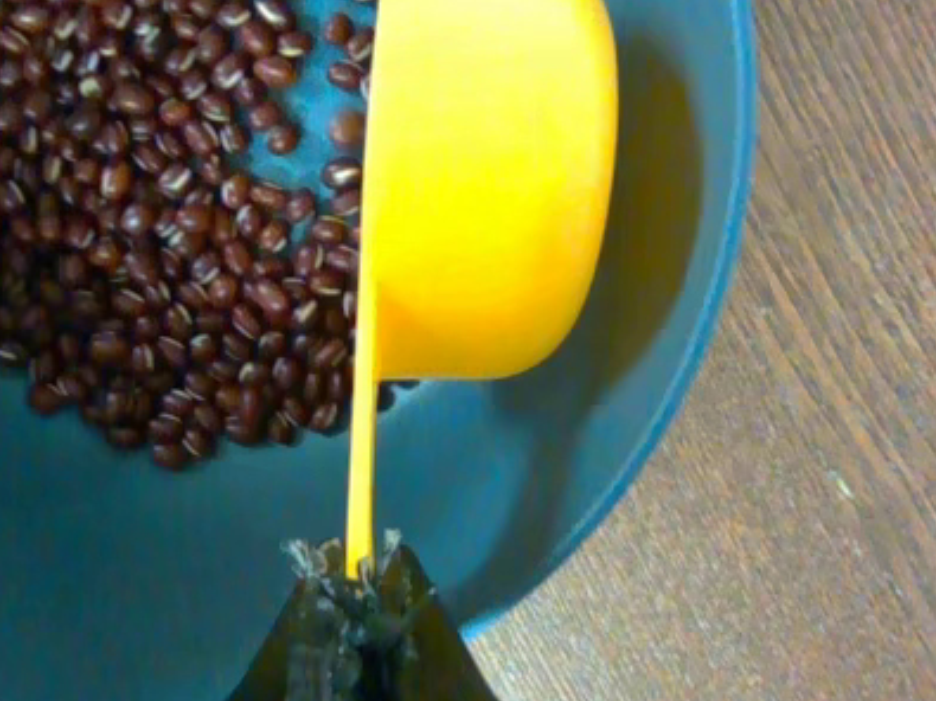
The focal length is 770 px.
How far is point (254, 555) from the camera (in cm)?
14.5
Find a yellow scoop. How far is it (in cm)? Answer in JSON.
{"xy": [494, 62], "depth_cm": 9.5}
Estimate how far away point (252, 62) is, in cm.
16.1
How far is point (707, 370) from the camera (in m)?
0.197
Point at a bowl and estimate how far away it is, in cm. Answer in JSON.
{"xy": [58, 581], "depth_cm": 13.4}
